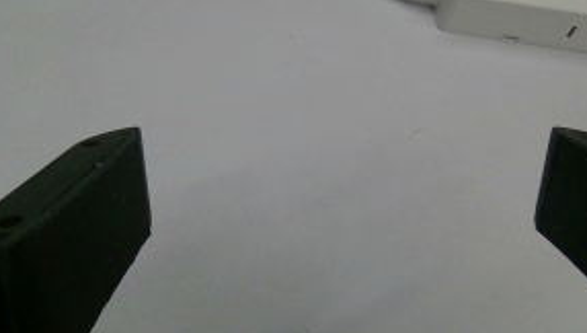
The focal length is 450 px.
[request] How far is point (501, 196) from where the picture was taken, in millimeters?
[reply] In this image, the depth of point (501, 196) is roughly 180 millimeters.
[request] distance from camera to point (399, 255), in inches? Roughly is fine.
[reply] The distance between the lens and point (399, 255) is 6 inches.
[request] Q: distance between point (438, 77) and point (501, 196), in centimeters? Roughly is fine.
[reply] As the crow flies, point (438, 77) to point (501, 196) is 7 centimeters.
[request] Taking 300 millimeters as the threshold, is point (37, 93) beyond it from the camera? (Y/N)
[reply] N.
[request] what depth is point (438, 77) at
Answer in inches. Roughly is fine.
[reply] Point (438, 77) sits 9 inches from the camera.
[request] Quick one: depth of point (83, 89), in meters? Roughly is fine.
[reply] Point (83, 89) appears at a camera distance of 0.19 meters.
